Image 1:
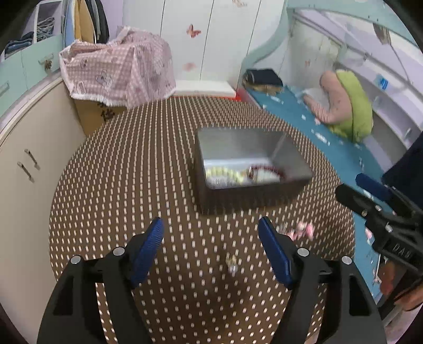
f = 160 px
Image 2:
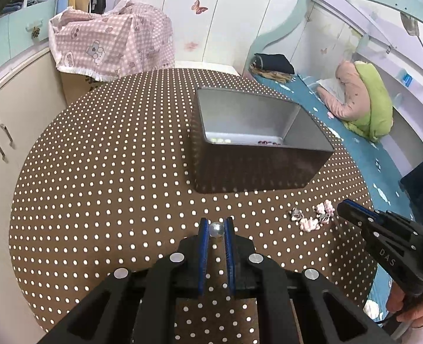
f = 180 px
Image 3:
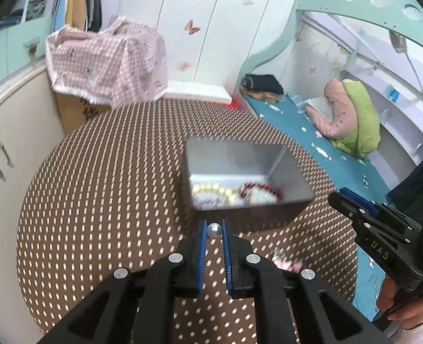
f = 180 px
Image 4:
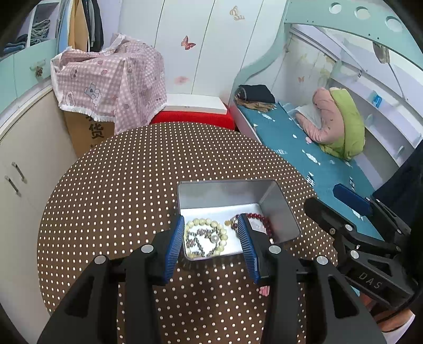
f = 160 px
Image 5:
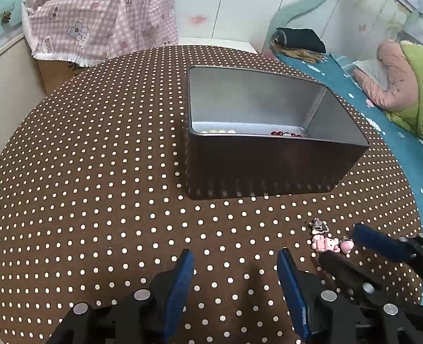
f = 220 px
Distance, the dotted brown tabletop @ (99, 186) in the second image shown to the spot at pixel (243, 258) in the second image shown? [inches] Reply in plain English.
A straight line from the dotted brown tabletop @ (99, 186) in the second image shown to the spot at pixel (243, 258) in the second image shown would be 6 inches long.
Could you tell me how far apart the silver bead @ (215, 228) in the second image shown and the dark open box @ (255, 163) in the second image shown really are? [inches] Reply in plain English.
Measured in 3D, the distance from the silver bead @ (215, 228) in the second image shown to the dark open box @ (255, 163) in the second image shown is 3 inches.
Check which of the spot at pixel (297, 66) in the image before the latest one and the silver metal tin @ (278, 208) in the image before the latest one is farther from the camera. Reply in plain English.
Out of the spot at pixel (297, 66) in the image before the latest one and the silver metal tin @ (278, 208) in the image before the latest one, the one further from the camera is the spot at pixel (297, 66) in the image before the latest one.
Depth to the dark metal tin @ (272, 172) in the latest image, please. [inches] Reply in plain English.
The camera is separated from the dark metal tin @ (272, 172) in the latest image by 6 inches.
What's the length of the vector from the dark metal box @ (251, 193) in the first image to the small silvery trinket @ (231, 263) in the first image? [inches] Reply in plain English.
In the real scene, the dark metal box @ (251, 193) in the first image and the small silvery trinket @ (231, 263) in the first image are separated by 3 inches, point to point.
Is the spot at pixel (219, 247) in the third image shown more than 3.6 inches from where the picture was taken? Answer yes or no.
Yes.
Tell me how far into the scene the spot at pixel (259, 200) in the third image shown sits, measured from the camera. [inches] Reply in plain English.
Along the camera's viewing axis, the spot at pixel (259, 200) in the third image shown is 9 inches out.
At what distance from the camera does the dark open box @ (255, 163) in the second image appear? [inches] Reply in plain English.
Relative to the camera, the dark open box @ (255, 163) in the second image sits at a depth of 6 inches.
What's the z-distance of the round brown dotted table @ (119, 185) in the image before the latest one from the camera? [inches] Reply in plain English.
The distance from the camera to the round brown dotted table @ (119, 185) in the image before the latest one comes out to 10 inches.
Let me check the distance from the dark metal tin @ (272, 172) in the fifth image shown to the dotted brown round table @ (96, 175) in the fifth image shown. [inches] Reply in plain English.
The 3D distance between the dark metal tin @ (272, 172) in the fifth image shown and the dotted brown round table @ (96, 175) in the fifth image shown comes to 6 inches.
